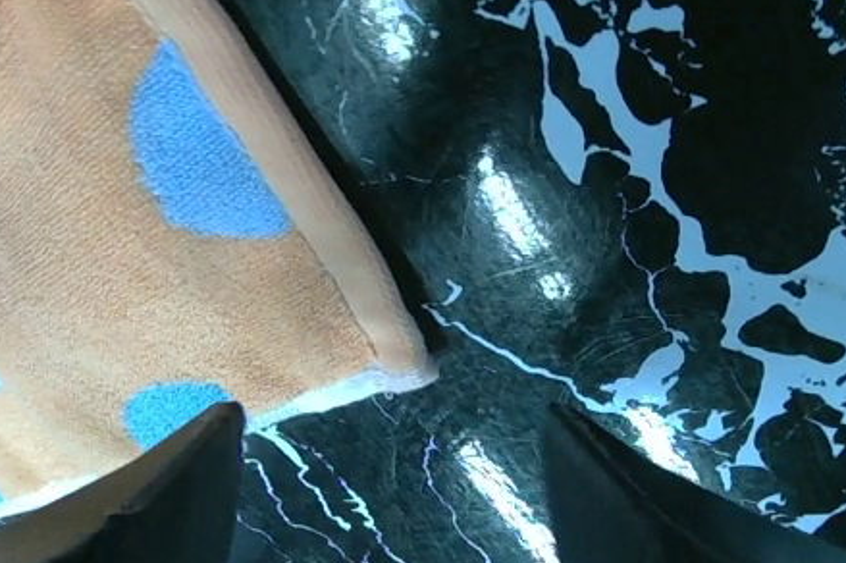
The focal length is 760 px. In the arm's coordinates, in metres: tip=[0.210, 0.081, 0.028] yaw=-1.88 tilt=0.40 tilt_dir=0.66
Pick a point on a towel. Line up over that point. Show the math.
Towel: pixel (64, 230)
Going straight down, the gripper lands at: (416, 370)
Gap right in the picture ≈ -0.084 m
Gap up in the picture ≈ 0.020 m
Picture right, in the arm's axes = (cos(yaw), sin(yaw)) = (cos(-1.88), sin(-1.88)) = (-0.304, -0.953)
Picture up, in the arm's axes = (-sin(yaw), cos(yaw)) = (0.953, -0.304)
Move = gap right × picture right + gap up × picture up = -0.084 × (-0.304, -0.953) + 0.020 × (0.953, -0.304) = (0.045, 0.074) m
Target = tip + move = (0.210, 0.081) + (0.045, 0.074) = (0.255, 0.155) m
Distance to move = √(0.045² + 0.074²) = 0.087 m
Lined up before the move (within 0.02 m)? 0.087 ≥ 0.02, so no
